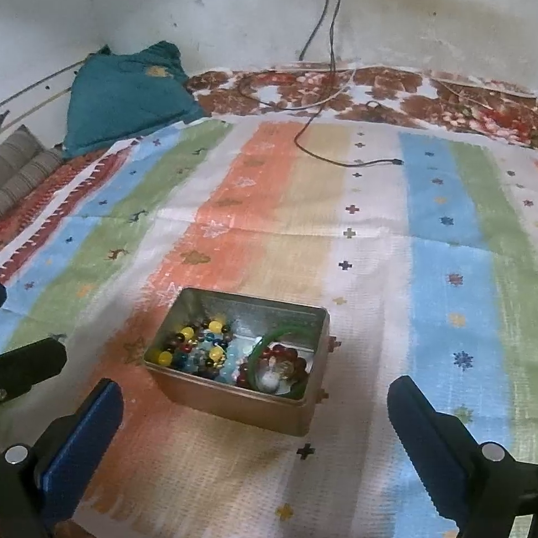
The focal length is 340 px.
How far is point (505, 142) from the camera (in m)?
0.60
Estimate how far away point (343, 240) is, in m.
0.43
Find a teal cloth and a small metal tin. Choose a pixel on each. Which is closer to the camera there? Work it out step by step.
Teal cloth: pixel (121, 95), depth ≈ 81.1 cm
Small metal tin: pixel (250, 315), depth ≈ 31.9 cm
Compare the depths: 31.9 < 81.1
Answer: small metal tin
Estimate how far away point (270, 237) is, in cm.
45.3
